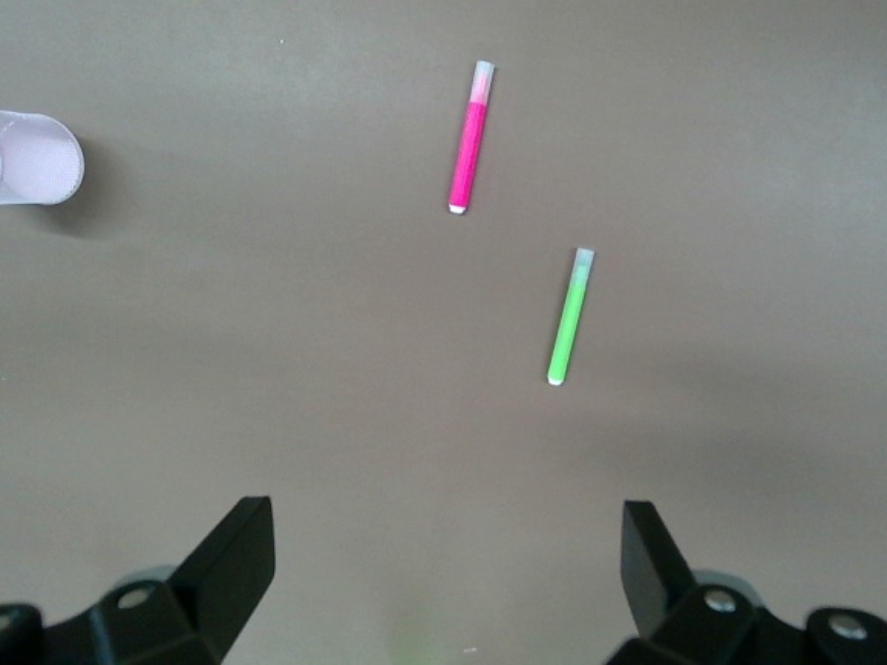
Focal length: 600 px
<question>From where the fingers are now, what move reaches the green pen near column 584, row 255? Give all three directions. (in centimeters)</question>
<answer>9.7 cm right, 5.6 cm up, 39.1 cm forward</answer>
